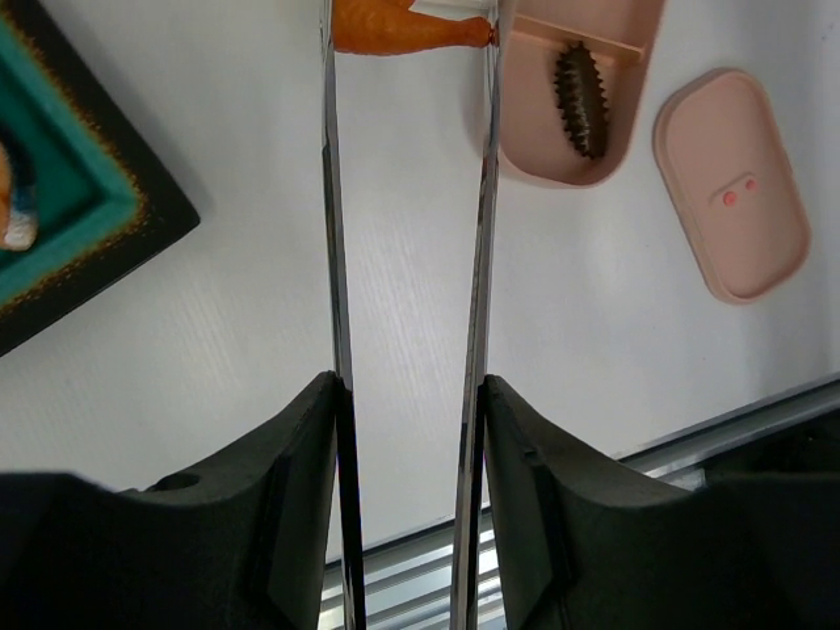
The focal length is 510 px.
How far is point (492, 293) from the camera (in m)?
0.390
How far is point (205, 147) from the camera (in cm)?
32.9
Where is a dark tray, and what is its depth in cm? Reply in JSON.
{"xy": [131, 250], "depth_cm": 31.5}
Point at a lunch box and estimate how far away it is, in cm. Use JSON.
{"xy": [541, 131], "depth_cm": 36.8}
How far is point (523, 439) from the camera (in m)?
0.095
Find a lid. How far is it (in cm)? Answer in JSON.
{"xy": [731, 184], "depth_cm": 40.8}
